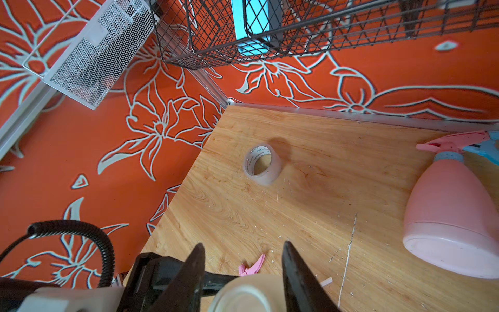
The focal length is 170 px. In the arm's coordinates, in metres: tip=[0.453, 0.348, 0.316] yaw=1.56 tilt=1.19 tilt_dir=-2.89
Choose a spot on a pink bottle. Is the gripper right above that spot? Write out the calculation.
Pink bottle: pixel (451, 220)
Where the gripper would land: (339, 281)
Error right in the image ≈ 0.145 m
Error up in the image ≈ 0.047 m
Image right, in the arm's axes = (cos(yaw), sin(yaw)) = (cos(1.56), sin(1.56)) = (0.011, 1.000)
Image up, in the arm's axes = (-sin(yaw), cos(yaw)) = (-1.000, 0.011)
Move = error right × image right + error up × image up = 0.145 × (0.011, 1.000) + 0.047 × (-1.000, 0.011) = (-0.045, 0.146) m
New position = tip + move = (0.453, 0.348) + (-0.045, 0.146) = (0.408, 0.494) m
Length of the move = √((-0.045)² + 0.146²) = 0.153 m
Lined up (within 0.02 m)? 0.153 ≥ 0.02, so no
